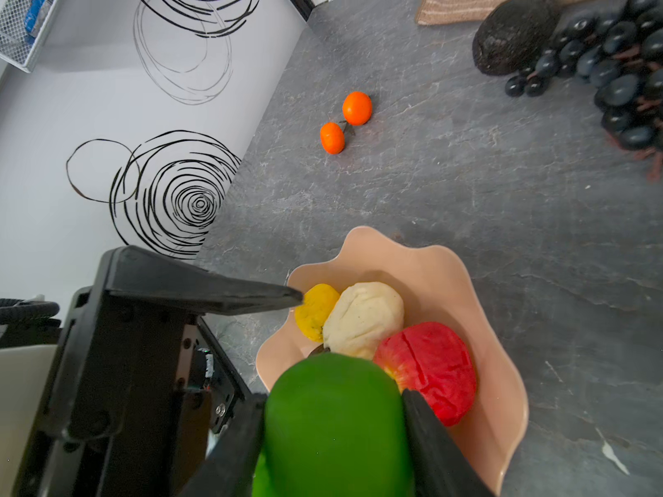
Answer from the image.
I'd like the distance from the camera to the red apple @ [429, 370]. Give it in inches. It's roughly 7.3 inches from the lens.
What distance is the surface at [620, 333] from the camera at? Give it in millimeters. Maybe 193 millimeters.
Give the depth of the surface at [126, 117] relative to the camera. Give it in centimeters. The depth is 56.0 centimeters.
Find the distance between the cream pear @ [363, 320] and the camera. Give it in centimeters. The depth is 23.3 centimeters.
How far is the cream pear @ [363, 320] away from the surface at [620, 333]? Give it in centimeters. Straight line: 17.8 centimeters.
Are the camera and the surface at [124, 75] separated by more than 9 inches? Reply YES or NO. YES
